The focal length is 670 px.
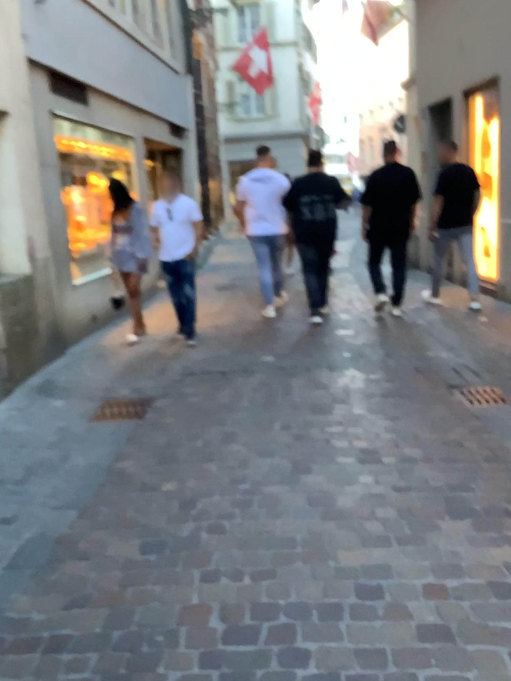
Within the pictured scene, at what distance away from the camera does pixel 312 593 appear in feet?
7.44

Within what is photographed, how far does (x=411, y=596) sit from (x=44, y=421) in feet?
9.07

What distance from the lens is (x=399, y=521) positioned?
8.99 ft

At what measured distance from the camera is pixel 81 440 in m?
3.92

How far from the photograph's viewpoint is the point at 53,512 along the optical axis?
3.04 metres

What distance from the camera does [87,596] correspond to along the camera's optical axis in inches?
92.4

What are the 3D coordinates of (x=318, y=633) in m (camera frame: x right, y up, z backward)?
(0.19, -0.89, -2.05)

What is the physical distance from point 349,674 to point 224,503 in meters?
1.21

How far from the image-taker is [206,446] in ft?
12.0

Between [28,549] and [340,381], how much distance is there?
92.5 inches

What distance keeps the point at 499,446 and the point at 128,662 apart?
246 centimetres

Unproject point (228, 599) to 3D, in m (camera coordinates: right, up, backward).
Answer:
(-0.09, -0.87, -2.26)

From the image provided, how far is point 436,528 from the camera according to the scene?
2.68m

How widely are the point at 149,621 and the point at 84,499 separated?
3.55ft

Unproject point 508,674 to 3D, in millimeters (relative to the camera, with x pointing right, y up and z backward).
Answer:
(695, -917, -1876)

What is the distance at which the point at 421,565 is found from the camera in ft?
7.91

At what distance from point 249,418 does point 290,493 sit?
1022 mm

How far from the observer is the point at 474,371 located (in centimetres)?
457
